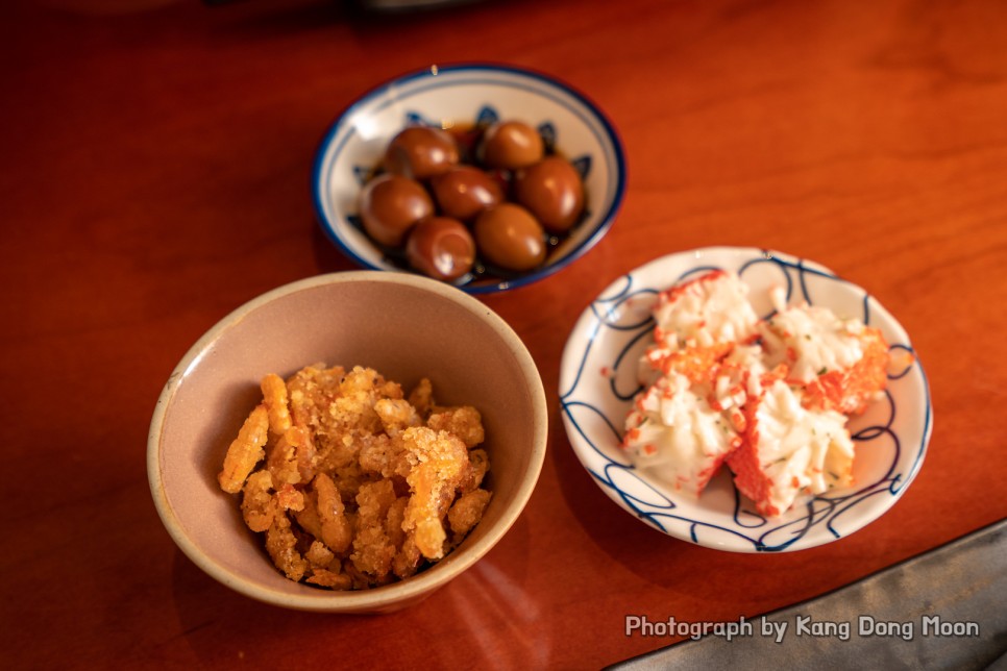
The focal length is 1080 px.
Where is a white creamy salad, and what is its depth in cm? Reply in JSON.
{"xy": [751, 393], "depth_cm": 36.6}
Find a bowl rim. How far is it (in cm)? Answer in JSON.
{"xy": [381, 592], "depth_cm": 29.4}
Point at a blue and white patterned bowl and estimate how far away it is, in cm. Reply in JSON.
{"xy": [722, 503], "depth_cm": 36.6}
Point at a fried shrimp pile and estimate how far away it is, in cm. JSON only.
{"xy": [355, 475], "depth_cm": 34.1}
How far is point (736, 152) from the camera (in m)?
0.48
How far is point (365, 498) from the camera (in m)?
0.33
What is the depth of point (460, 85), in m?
0.48
